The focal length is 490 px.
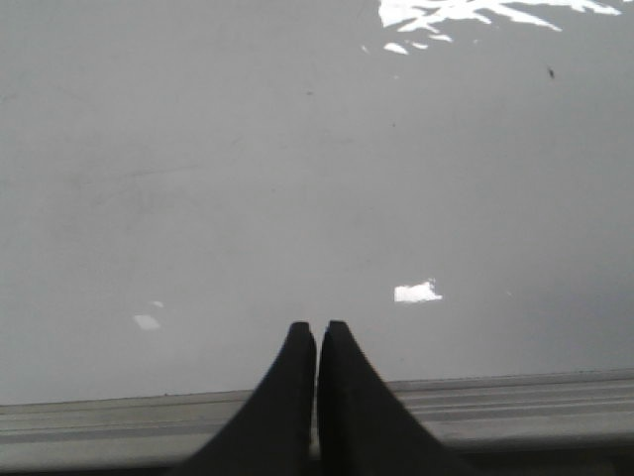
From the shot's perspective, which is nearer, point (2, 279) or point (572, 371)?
point (572, 371)

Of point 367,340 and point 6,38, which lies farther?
point 6,38

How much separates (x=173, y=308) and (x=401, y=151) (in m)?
0.088

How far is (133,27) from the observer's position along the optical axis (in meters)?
0.170

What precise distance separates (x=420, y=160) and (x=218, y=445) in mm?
109

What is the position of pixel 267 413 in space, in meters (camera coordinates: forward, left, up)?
(0.075, 0.008, -0.030)

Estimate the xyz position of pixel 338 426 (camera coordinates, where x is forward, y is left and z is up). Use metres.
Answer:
(0.077, -0.003, -0.033)

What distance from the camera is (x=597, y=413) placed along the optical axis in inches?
5.54

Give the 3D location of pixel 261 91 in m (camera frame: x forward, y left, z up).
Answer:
(0.161, 0.019, 0.042)

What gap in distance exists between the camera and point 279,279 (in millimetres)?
154

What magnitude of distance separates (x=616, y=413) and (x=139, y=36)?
0.625 ft

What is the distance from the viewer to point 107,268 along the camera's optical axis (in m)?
0.161

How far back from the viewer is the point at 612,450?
0.455 feet

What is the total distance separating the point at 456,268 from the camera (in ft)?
0.487

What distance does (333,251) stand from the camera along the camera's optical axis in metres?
0.153

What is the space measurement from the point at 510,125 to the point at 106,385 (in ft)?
0.495

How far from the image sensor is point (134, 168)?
0.535ft

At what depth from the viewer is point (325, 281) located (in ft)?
0.499

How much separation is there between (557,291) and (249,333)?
9.4 centimetres

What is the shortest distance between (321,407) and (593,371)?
0.294 ft
